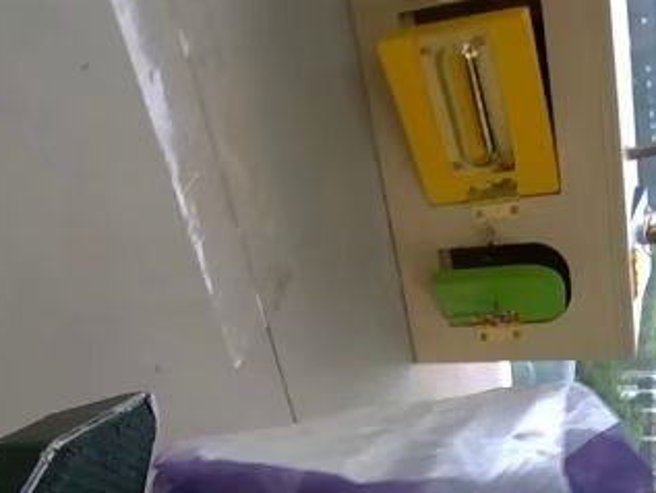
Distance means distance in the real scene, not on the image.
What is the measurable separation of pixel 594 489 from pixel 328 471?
0.111 ft

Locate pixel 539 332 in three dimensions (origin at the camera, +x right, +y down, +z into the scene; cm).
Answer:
(11.8, 4.8, 45.0)

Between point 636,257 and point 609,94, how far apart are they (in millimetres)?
98

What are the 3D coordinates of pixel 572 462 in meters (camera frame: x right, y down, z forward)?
(0.031, 0.028, 0.101)

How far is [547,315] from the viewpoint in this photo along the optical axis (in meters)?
0.442

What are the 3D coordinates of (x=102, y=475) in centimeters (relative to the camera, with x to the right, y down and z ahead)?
(-2.4, 2.4, 8.6)

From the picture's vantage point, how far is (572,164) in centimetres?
39.9

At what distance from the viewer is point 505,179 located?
16.20 inches

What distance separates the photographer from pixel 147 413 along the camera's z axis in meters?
0.102

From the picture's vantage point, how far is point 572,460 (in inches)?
3.99

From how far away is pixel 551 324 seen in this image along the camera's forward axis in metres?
0.445

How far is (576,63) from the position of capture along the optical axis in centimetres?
37.6

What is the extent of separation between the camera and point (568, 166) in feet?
1.313

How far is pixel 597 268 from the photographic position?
42.0 cm
